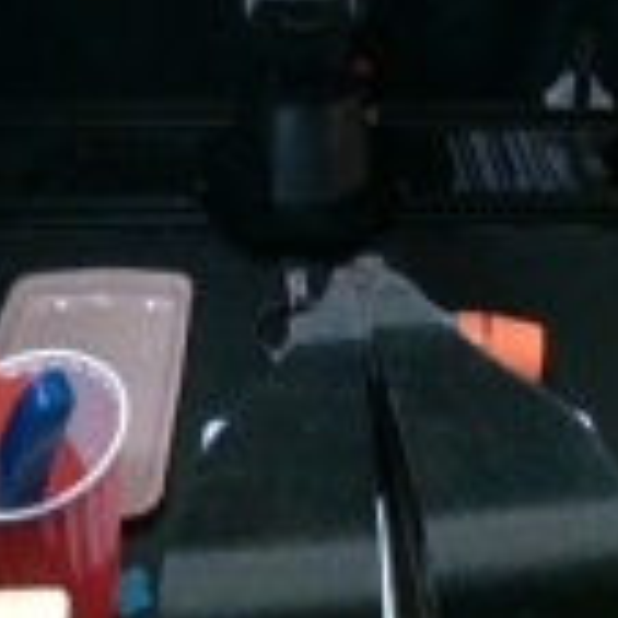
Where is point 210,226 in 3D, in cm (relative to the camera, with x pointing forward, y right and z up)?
(79.0, -9.1, 5.8)

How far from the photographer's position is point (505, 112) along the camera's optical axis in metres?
0.911

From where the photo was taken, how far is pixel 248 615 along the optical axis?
0.067 meters

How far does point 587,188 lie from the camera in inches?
30.98

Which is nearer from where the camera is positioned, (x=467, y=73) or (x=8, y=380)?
(x=8, y=380)

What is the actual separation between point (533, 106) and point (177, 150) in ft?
1.284

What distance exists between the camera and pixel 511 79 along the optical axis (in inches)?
37.38

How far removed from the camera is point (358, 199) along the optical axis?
2.501 ft

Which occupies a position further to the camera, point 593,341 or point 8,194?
point 8,194

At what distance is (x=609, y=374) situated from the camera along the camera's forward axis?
0.626 meters

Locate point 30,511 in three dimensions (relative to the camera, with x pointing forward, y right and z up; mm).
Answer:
(406, -129, -70)

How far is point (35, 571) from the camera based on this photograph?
1.381 feet

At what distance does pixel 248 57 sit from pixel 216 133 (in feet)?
0.380

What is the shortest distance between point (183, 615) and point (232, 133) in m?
0.810

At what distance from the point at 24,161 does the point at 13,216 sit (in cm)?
11.0

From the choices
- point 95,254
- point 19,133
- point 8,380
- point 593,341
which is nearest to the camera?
point 8,380

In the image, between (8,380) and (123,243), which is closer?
(8,380)

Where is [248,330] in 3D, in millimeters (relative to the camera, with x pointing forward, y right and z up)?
(681, -47, -12)

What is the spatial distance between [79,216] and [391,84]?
37.6cm

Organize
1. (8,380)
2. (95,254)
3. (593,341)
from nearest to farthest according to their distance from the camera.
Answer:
1. (8,380)
2. (593,341)
3. (95,254)

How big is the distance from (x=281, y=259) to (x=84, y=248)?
0.181 metres

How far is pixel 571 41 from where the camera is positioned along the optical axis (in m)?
0.907

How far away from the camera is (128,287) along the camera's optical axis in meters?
0.720
